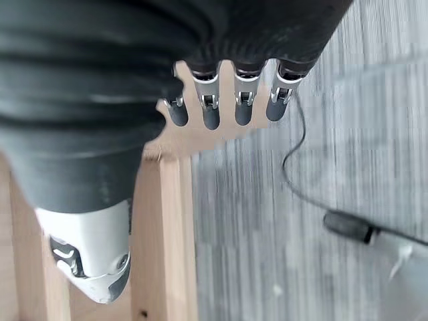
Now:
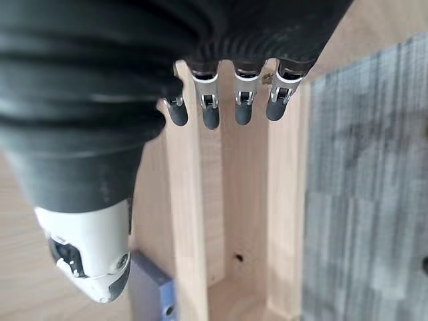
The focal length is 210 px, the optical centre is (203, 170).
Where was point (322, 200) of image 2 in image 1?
[205, 249]
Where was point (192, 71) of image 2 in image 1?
on the gripper
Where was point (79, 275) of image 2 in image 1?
on the gripper
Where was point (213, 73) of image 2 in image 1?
on the gripper
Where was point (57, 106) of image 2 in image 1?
on the gripper
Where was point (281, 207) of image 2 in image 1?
[174, 259]
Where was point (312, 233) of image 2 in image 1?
[201, 278]
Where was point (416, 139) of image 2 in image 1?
[251, 200]
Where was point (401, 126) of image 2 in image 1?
[242, 191]
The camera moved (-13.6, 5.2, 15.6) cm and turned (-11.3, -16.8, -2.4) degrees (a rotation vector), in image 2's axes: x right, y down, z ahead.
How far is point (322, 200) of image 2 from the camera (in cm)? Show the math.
Same point in image 1: (205, 249)
Lens distortion: small
Corrected for the turn = (205, 249) rotated by (11.3, 16.8, 2.4) degrees = (264, 208)
Parallax in x = 264 - 322 = -58 px
Pixels from centre = 264 - 203 = 61 px
Depth = (focal length * move right - pixels from centre * move ahead) / parallax = (210 * (-13.6) - 61 * 15.6) / (-58) = (-2856 - 951.6) / (-58) = -3807.6 / (-58) = 65.6 cm
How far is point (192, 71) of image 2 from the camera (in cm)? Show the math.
Same point in image 1: it moves with the camera, so can't triangulate
Depth ~ 11.8 cm
